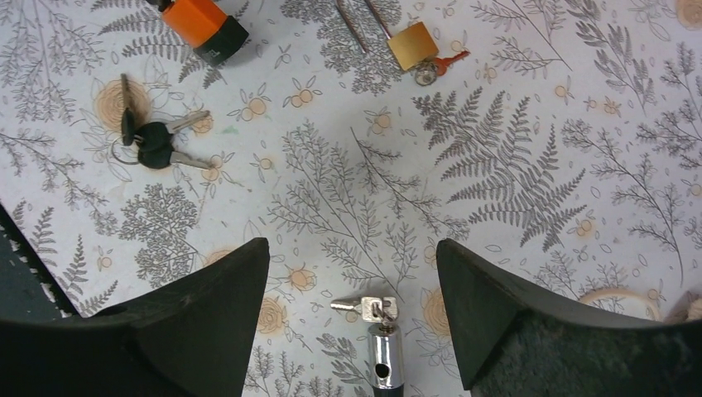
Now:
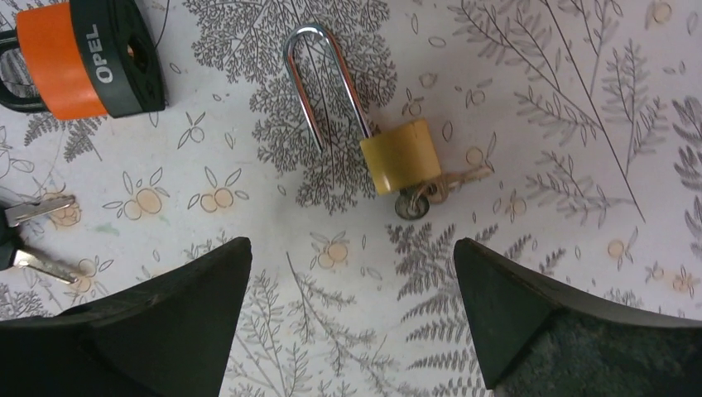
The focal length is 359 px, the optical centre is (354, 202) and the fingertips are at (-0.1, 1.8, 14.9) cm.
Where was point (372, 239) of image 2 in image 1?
[404, 108]
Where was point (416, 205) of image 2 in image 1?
[428, 76]
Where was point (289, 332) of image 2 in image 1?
[359, 187]
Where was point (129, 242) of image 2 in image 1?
[245, 137]
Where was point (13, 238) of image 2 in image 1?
[168, 146]
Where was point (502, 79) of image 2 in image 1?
out of view
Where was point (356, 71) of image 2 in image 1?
[377, 7]
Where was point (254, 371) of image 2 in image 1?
[338, 225]
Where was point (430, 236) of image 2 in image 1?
[441, 100]
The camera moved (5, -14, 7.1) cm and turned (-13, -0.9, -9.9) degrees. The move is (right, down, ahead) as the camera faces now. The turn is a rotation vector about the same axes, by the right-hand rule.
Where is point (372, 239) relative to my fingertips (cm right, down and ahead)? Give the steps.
Same point in image 1: (404, 108)
Lens distortion: small
With the camera's turn undone = (404, 108) rotated by (13, 0.9, 9.9) degrees = (439, 26)
Disparity in y = 26 - 239 = -213 px
Pixels from centre = 26 - 202 = -176 px
Depth = (focal length * move down - pixels from centre * move ahead) / disparity = (359 * (-14) - (-176) * 7.1) / (-213) = (-5026 - (-1249.6)) / (-213) = -3776.4 / (-213) = 17.7 cm
Right of the camera = (x - centre x) * depth / focal length = (372 - 354) * 17.7 / 359 = 0.9 cm
Down from the camera = (y - centre y) * depth / focal length = (239 - 202) * 17.7 / 359 = 1.8 cm
Offset = (right, down, depth) - fingertips = (0.9, 1.8, 17.7) - (-0.1, 1.8, 14.9) = (1.0, 0.0, 2.8) cm
If I closed now, would that point be between the fingertips? no
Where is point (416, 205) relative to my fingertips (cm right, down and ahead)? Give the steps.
Same point in image 1: (428, 76)
Lens distortion: small
With the camera's turn undone = (428, 76) rotated by (13, 0.9, 9.9) degrees = (473, -8)
Disparity in y = -8 - 205 = -213 px
Pixels from centre = -8 - 202 = -210 px
Depth = (focal length * move down - pixels from centre * move ahead) / disparity = (359 * (-14) - (-210) * 7.1) / (-213) = (-5026 - (-1491)) / (-213) = -3535 / (-213) = 16.6 cm
Right of the camera = (x - centre x) * depth / focal length = (416 - 354) * 16.6 / 359 = 2.9 cm
Down from the camera = (y - centre y) * depth / focal length = (205 - 202) * 16.6 / 359 = 0.1 cm
Offset = (right, down, depth) - fingertips = (2.9, 0.1, 16.6) - (-0.1, 1.8, 14.9) = (3.0, -1.7, 1.7) cm
If I closed now, would that point be between the fingertips? no
